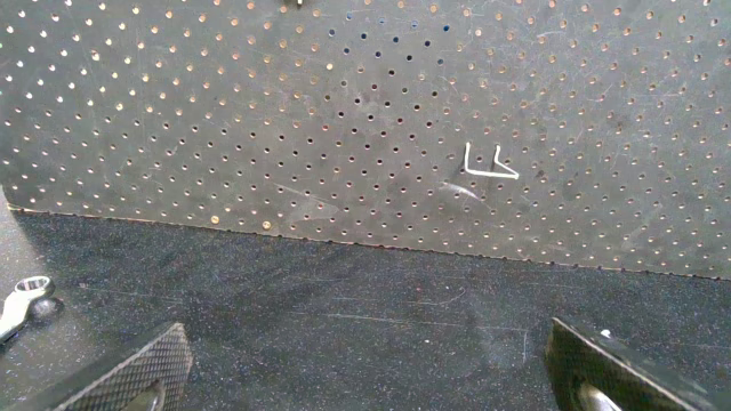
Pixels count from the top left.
(1) Camera view: the pegboard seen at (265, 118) left or right of the gripper? Return JSON.
Solution: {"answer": "left"}
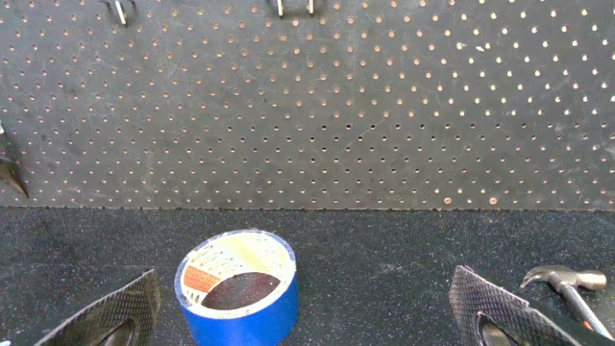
(2) Camera view: the pegboard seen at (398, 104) left or right of the gripper? Return JSON.
Solution: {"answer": "right"}
